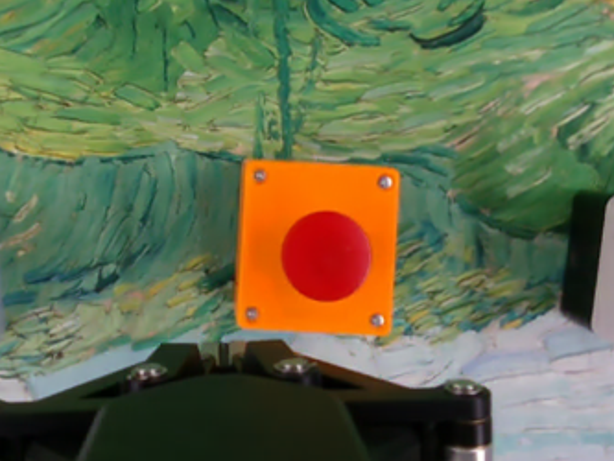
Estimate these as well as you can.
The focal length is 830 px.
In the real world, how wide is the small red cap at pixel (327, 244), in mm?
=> 38 millimeters
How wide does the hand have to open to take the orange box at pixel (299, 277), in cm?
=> 7.4 centimeters
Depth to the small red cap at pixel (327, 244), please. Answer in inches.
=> 14.4 inches
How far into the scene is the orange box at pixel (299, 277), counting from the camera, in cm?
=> 36.4 centimeters
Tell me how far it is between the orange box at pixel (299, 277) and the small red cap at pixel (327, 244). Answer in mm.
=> 19 millimeters
